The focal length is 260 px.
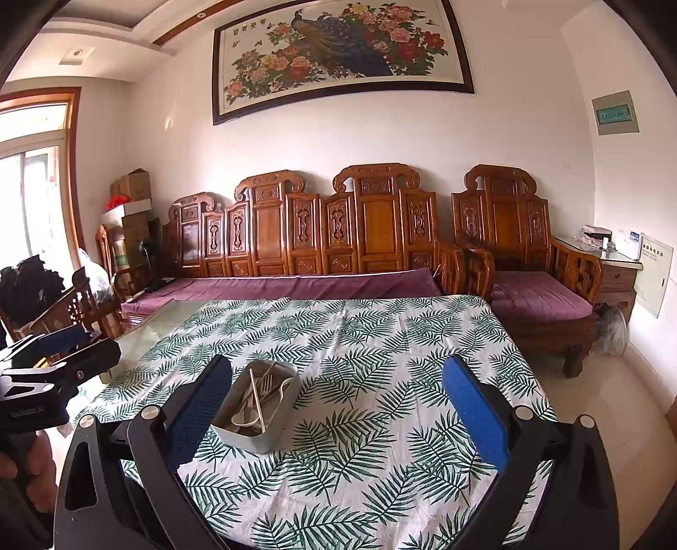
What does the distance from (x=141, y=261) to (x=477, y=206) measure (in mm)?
2448

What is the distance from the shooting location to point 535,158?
1182mm

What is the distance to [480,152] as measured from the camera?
1276 millimetres

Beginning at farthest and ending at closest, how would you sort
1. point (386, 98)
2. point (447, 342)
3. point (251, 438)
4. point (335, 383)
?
1. point (386, 98)
2. point (447, 342)
3. point (335, 383)
4. point (251, 438)

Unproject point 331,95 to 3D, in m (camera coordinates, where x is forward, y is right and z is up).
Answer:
(1.331, -0.039, 1.201)

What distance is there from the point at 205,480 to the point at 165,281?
1834mm

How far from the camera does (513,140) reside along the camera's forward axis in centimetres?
118.6

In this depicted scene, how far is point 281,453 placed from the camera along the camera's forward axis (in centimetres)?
37.3

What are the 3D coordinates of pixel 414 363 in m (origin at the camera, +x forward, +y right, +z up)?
(0.576, 0.181, -0.182)

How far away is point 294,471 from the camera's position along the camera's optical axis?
13.40 inches

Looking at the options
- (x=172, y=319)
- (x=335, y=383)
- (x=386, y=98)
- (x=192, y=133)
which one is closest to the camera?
(x=335, y=383)

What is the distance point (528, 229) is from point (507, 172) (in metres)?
0.38

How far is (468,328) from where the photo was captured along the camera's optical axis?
67.9 centimetres

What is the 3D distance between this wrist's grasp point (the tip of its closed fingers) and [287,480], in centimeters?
34.2

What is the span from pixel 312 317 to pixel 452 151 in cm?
129.5

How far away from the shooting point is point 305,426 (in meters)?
0.43

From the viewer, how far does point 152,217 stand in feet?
6.14

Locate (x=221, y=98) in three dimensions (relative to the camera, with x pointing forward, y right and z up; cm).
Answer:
(141.4, -85.4, 138.3)

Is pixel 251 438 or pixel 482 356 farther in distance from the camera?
pixel 482 356

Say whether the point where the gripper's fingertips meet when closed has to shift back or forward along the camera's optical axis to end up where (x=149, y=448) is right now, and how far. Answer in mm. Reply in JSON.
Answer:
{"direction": "back", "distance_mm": 79}

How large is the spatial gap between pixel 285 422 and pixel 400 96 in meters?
1.71

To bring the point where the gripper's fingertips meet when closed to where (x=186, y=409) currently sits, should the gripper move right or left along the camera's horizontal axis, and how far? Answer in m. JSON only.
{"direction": "left", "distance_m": 0.055}

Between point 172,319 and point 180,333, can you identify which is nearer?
point 180,333

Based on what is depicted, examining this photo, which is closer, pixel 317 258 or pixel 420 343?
pixel 420 343

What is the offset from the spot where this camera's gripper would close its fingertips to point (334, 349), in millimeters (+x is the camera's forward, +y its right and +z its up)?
(536, -9, -129)

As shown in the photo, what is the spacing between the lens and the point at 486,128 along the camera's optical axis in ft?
3.97

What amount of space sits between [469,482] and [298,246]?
1.51m
